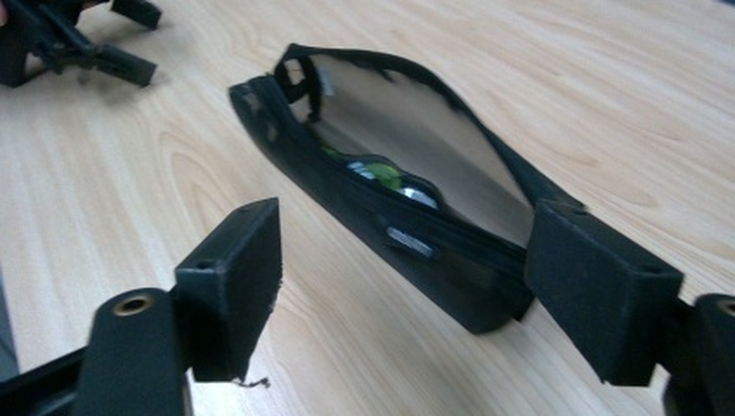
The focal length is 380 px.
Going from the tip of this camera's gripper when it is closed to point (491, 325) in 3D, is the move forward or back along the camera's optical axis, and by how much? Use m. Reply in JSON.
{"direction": "forward", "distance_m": 0.060}

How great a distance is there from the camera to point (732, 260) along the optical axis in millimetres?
212

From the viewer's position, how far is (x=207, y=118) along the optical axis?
304 mm

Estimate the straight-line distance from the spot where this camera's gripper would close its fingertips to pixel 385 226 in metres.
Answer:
0.04

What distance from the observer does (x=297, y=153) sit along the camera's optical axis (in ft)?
0.60

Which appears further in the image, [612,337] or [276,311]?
[276,311]

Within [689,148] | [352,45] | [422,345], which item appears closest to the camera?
[422,345]

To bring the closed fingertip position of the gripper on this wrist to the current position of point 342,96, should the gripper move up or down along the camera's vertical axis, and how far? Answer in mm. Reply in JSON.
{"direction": "up", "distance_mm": 84}

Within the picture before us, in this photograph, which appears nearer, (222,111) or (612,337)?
(612,337)

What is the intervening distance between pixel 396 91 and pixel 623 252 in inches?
6.89

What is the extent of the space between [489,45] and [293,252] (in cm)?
25.4

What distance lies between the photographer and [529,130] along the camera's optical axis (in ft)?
0.91

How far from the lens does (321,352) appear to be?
0.20 meters

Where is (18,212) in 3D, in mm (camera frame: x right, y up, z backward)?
(-245, -3, -263)

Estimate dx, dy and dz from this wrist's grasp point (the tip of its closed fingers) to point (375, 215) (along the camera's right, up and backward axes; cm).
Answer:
(-0.5, 0.3, -4.6)

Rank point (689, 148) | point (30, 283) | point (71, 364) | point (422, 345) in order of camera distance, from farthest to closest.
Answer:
point (689, 148) > point (30, 283) > point (422, 345) > point (71, 364)

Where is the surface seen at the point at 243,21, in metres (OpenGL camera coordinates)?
(-0.126, 0.189, -0.382)

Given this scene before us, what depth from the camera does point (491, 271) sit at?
150mm

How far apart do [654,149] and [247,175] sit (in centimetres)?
28.5

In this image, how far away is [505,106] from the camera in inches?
11.46

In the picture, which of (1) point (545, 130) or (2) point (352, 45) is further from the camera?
(2) point (352, 45)

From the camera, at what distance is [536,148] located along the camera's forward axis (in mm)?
267

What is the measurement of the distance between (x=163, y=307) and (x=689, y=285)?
25.5 cm

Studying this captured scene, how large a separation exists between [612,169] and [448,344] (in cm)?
16.7

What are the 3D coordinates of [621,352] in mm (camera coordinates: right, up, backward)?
(47, -27, -69)

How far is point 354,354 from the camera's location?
0.20m

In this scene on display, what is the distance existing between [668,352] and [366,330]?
15.2cm
